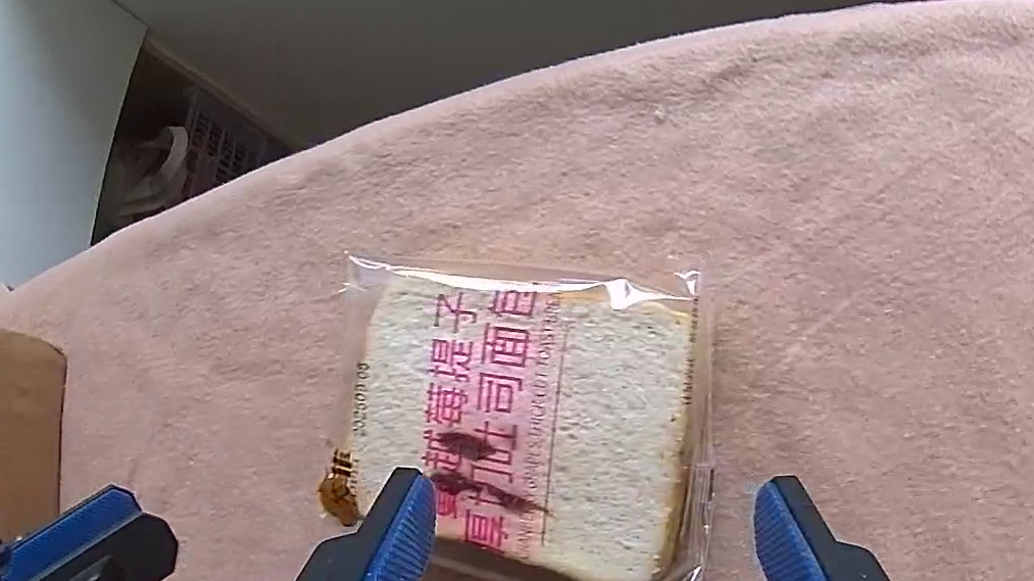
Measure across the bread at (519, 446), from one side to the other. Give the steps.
Actual size ≈ 7.2 cm
Opposite edges: (507, 558), (536, 290)
Apparent size = √((536 - 507)² + (558 - 290)²) = 270 px
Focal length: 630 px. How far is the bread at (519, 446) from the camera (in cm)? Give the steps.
Distance = focal length · actual size / apparent size = 630 · 7.2 / 270 = 16.8 cm
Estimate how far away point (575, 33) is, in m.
0.75
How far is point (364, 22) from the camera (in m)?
0.68
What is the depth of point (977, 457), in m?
0.15
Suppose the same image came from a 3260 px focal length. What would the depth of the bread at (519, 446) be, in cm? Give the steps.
Distance = focal length · actual size / apparent size = 3260 · 7.2 / 270 = 86.9 cm
